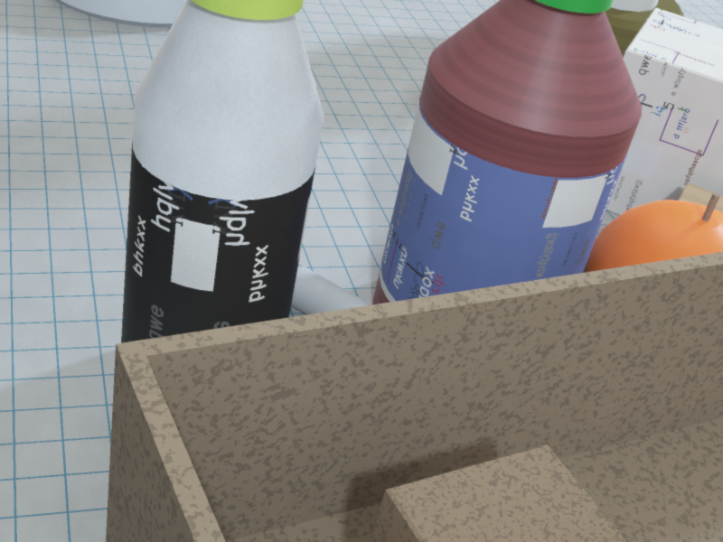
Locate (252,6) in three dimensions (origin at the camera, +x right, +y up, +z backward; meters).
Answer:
(-0.026, 0.062, -0.243)

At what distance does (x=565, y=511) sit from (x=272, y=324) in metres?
0.08

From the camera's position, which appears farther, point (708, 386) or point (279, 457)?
point (708, 386)

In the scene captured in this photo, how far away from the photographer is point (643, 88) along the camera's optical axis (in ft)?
1.42

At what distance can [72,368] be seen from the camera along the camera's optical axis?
0.33 meters

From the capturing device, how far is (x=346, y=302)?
1.163 ft

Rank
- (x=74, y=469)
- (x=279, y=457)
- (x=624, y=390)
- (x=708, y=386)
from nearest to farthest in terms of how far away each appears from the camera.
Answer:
(x=279, y=457) → (x=74, y=469) → (x=624, y=390) → (x=708, y=386)

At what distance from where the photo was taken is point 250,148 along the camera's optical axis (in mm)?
255

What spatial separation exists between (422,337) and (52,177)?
0.21 metres

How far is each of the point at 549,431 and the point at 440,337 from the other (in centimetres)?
7.0

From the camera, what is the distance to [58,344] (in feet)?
1.09

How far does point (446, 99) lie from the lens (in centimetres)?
30.9

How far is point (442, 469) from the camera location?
0.989 feet

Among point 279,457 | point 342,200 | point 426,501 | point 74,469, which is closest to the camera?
point 426,501

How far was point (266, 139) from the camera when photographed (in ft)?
0.84

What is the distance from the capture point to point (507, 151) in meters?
0.30

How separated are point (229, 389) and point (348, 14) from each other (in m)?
0.40

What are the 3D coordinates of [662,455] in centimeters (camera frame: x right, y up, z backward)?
(9.8, -6.0, -33.6)

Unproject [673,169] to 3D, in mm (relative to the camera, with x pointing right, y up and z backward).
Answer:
(134, 44, -444)

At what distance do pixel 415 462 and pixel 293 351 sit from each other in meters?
0.07

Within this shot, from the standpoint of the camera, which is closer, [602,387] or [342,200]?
[602,387]

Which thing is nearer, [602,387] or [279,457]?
[279,457]

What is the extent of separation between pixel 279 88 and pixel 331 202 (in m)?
0.18
